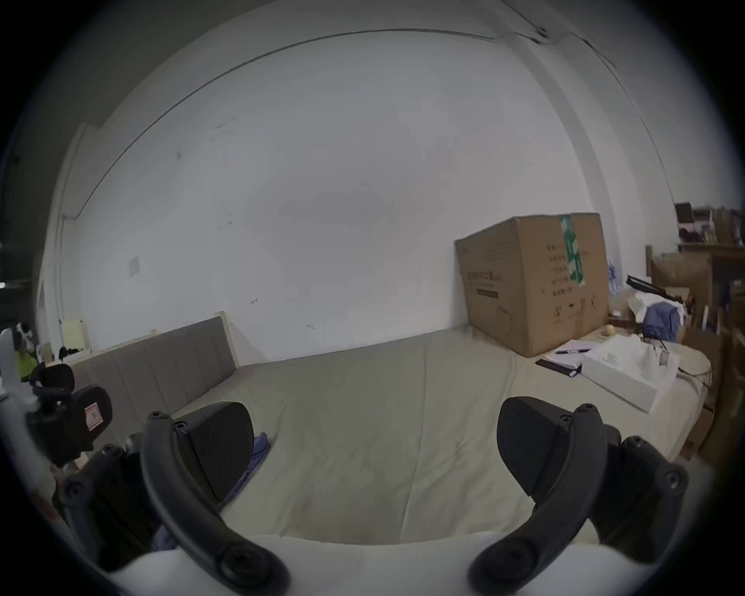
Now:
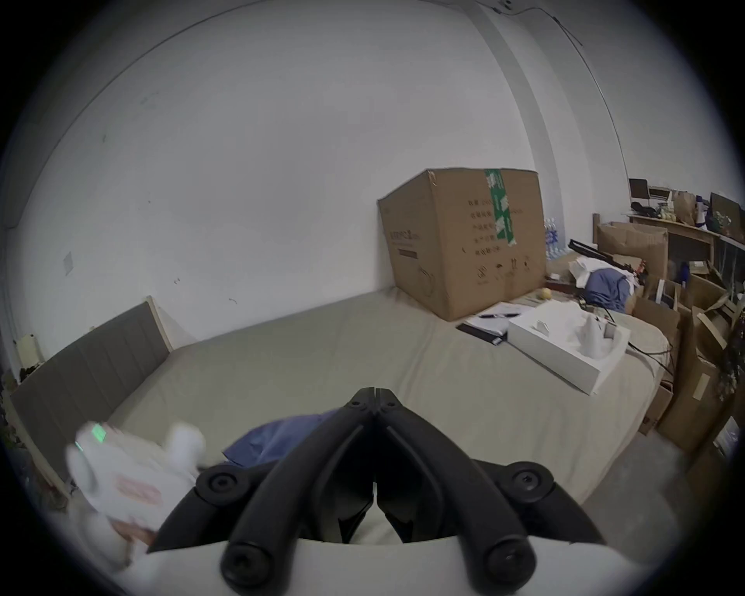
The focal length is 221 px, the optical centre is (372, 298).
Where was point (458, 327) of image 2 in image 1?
[537, 363]
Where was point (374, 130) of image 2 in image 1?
[449, 173]
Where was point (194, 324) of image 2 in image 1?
[266, 345]
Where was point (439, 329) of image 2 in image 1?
[521, 364]
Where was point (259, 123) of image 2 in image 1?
[341, 160]
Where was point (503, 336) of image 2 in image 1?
[578, 369]
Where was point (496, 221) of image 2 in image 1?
[568, 263]
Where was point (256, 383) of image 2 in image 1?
[347, 407]
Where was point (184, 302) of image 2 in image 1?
[258, 323]
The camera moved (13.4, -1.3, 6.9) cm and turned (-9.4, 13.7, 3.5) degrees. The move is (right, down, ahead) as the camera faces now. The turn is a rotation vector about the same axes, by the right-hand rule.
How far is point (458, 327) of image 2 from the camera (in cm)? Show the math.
Match in image 1: (537, 363)
Lens distortion: too large to triangulate
Depth: about 65.2 cm
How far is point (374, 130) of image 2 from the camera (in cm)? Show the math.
Match in image 1: (449, 173)
Lens distortion: too large to triangulate
Depth: about 101.2 cm
